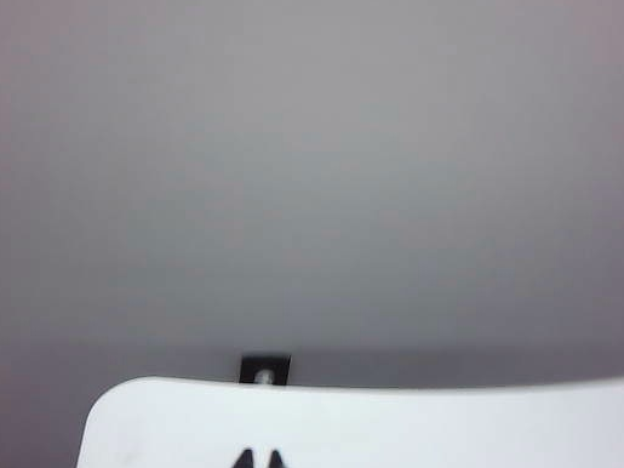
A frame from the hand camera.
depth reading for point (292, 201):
81 cm.
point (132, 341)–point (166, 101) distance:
41 cm.
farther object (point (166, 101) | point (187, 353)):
Point (187, 353).
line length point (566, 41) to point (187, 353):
74 cm.
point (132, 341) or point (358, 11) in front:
Point (358, 11).
